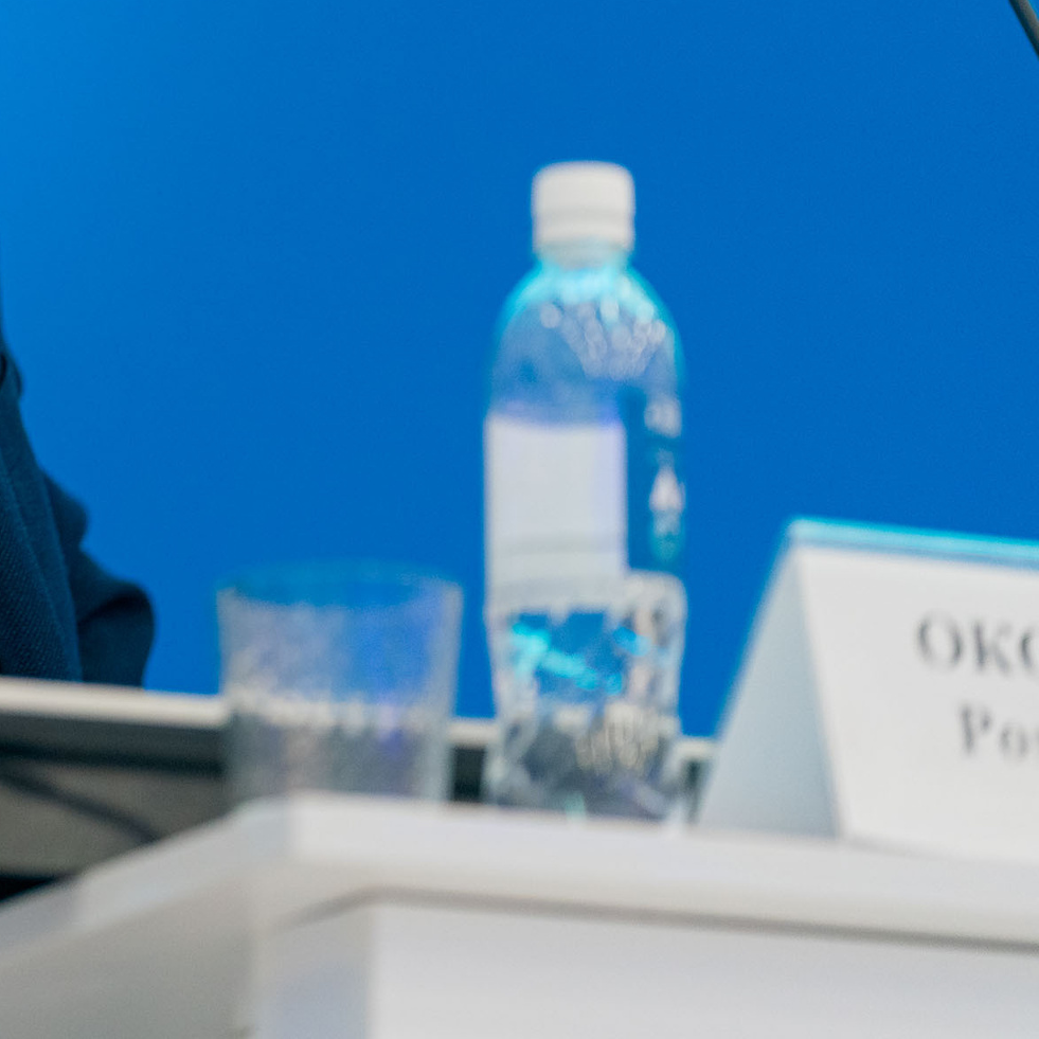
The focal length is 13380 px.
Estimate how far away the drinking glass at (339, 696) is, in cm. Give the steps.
Endpoints: (222, 676), (456, 676)
True size: about 7.2 cm
Size in pixels = 456 - 222 = 234 px
Distance = focal length * true size / size in pixels = 13380 * 7.2 / 234 = 411.7 cm
